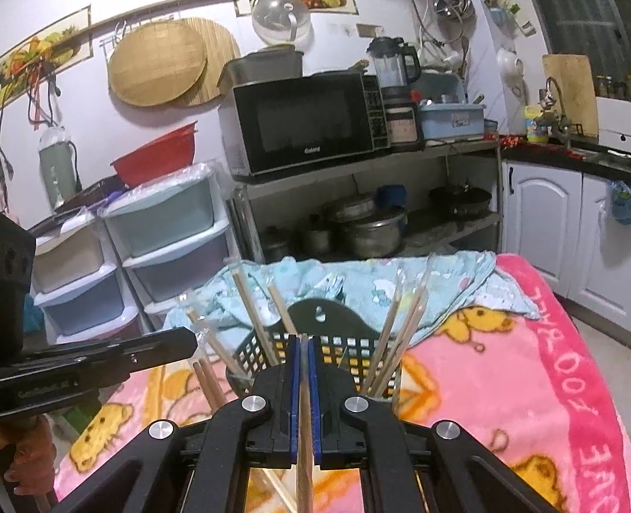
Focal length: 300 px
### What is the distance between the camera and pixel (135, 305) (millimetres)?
794 mm

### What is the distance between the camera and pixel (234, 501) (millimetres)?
44 mm

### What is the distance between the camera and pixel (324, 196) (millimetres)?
1246 mm

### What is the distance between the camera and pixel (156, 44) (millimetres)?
760 mm

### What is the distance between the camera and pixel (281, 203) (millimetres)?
1182 mm

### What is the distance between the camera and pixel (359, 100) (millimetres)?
793 mm

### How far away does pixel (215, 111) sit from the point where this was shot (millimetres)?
971 mm

